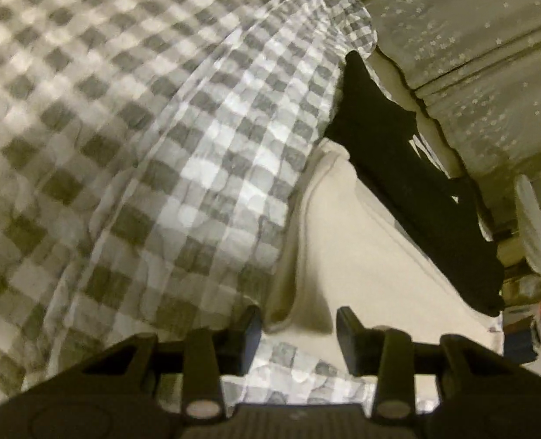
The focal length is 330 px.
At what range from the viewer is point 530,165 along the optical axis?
1.540 meters

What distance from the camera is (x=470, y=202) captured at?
432 mm

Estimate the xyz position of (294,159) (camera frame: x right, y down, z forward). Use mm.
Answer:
(16, -41, 220)

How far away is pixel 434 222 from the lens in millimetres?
321

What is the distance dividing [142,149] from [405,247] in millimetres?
230

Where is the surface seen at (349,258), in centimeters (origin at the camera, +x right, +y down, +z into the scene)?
(5.4, 2.6, 21.6)

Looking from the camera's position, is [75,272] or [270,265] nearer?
[75,272]

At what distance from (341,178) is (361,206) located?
3.7 centimetres

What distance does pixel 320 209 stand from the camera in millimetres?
203

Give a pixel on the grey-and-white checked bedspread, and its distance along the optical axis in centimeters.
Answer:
(135,139), 16.6 centimeters

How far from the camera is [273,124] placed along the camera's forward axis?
221mm

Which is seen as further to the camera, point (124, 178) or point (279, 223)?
point (279, 223)

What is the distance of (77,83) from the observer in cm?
15.6

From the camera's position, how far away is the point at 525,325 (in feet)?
3.922

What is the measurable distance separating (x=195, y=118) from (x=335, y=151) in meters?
0.101

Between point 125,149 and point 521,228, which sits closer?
point 125,149

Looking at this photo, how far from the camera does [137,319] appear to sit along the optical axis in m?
0.130

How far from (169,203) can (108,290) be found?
5.3 cm
